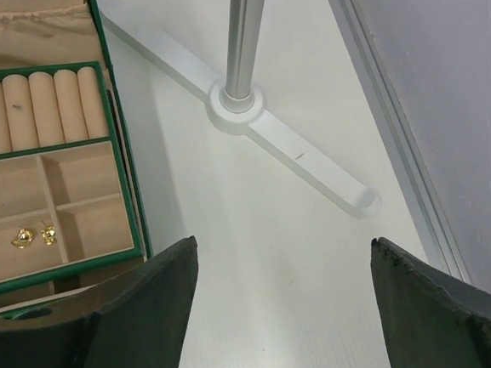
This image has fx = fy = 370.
[request] In the wrist camera image, does the box located at (118, 167) need to be moved right or left to be at the white rack stand located at (250, 108)?
[reply] Right
[request] If the white rack stand located at (250, 108) is your reference, is the box located at (118, 167) up or down in this image?
[reply] Down
